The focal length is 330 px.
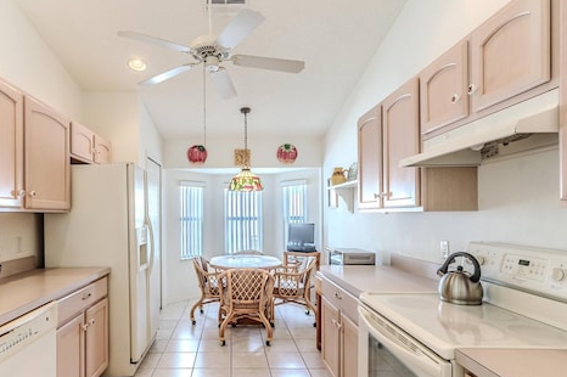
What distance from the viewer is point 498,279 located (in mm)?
1508

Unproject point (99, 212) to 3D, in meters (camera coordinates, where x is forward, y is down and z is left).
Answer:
(2.70, 0.21, 1.56)

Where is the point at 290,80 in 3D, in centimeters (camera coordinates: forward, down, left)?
(365, -115, -7)

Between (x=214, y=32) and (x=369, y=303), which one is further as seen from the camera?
(x=214, y=32)

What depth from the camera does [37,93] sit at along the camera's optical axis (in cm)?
272

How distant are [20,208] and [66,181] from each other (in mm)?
640

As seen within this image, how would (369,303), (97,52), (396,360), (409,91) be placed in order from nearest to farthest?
(396,360) → (369,303) → (409,91) → (97,52)

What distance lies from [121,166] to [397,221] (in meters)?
2.36

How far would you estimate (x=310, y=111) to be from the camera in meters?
4.32

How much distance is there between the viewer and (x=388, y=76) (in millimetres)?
2891

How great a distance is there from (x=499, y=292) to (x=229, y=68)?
2.98 m

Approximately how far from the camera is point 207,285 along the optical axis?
155 inches

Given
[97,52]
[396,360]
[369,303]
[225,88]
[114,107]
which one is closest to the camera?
[396,360]

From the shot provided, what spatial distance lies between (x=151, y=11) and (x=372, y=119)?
1.89 metres

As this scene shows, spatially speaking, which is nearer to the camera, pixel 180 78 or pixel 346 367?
pixel 346 367

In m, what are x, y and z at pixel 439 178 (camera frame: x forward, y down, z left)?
(1.82, -0.05, -0.86)

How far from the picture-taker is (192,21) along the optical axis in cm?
271

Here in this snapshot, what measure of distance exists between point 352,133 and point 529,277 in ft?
8.59

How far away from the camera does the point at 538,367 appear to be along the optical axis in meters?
0.88

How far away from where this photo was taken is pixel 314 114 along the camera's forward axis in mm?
4418

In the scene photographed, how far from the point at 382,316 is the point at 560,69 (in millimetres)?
1104

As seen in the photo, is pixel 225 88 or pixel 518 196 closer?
pixel 518 196

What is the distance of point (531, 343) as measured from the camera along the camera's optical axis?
1045 mm
